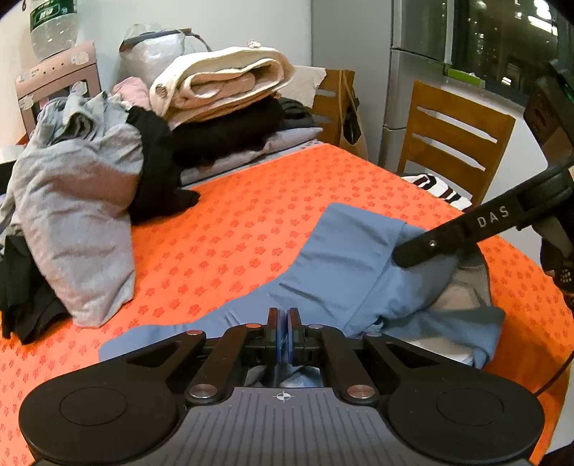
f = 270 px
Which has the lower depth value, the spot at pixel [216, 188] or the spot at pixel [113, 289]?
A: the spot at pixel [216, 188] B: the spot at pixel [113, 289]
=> B: the spot at pixel [113, 289]
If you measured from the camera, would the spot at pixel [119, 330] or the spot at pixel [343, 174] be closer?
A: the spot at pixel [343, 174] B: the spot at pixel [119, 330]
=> B: the spot at pixel [119, 330]
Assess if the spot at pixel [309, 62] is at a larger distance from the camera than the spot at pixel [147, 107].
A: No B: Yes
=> B: Yes
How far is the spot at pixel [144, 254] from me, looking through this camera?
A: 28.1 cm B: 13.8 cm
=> A: 28.1 cm
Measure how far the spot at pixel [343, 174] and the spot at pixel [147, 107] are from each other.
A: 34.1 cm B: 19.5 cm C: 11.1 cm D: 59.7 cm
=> A: 34.1 cm
